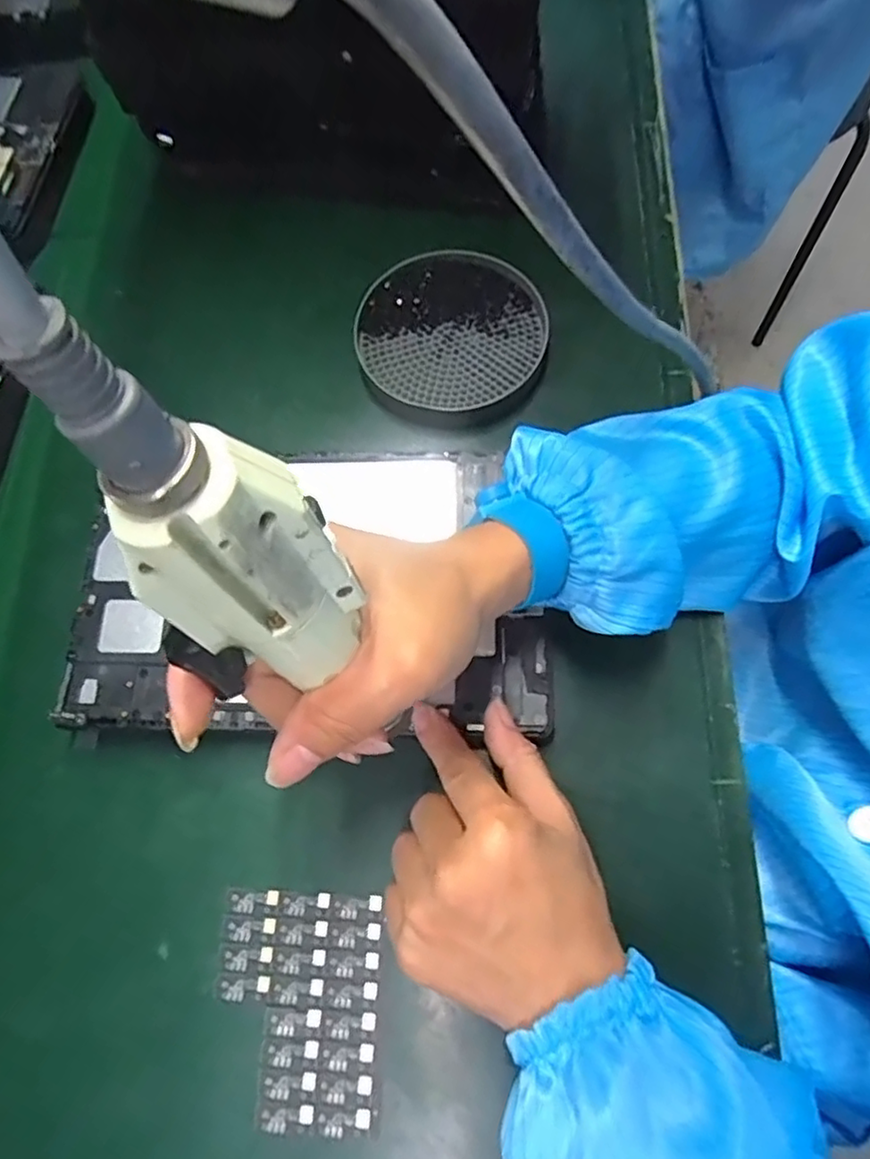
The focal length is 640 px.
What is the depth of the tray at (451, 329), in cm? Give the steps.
Edge pixels: (353, 337), (550, 337)
Physical size: about 12.0 cm
Apparent size = 550 - 353 = 197 px
Depth = focal length * physical size / apparent size = 640 * 12.0 / 197 = 39.0 cm
